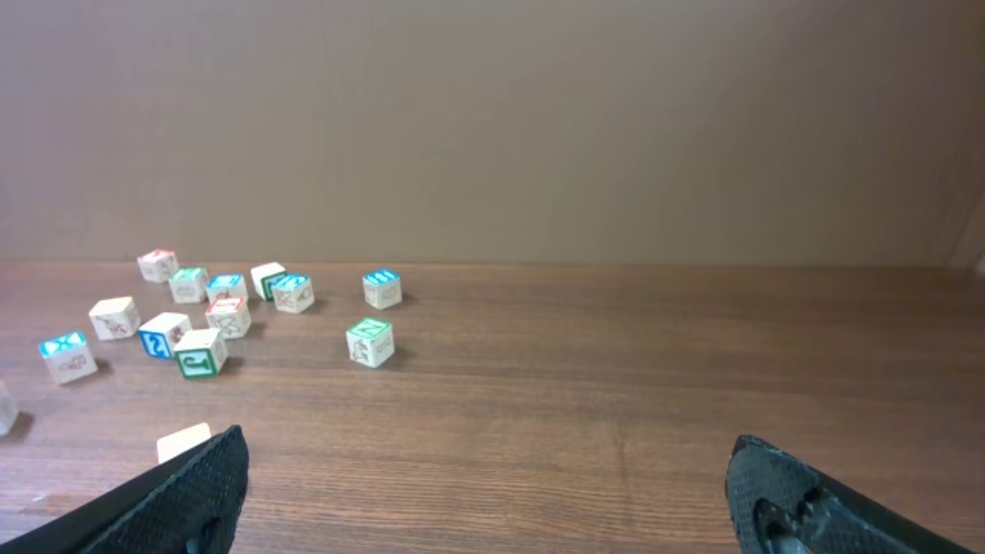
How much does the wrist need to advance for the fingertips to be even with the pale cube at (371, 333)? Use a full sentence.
Along where the gripper points, the separation between its tips and the pale cube at (371, 333) is 297 mm.

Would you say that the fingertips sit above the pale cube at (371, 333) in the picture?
No.

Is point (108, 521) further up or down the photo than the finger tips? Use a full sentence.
Point (108, 521) is further down in the photo.

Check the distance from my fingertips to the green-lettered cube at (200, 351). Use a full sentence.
The distance from the fingertips to the green-lettered cube at (200, 351) is 405 mm.

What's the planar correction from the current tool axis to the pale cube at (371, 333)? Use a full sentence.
The sideways and vertical offset from the gripper's axis to the pale cube at (371, 333) is 102 mm to the left and 152 mm down.

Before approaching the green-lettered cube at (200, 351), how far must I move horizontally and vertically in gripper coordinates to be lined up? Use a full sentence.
To line the gripper up with the green-lettered cube at (200, 351) in its own frame, it should move 244 mm to the left and 161 mm down.

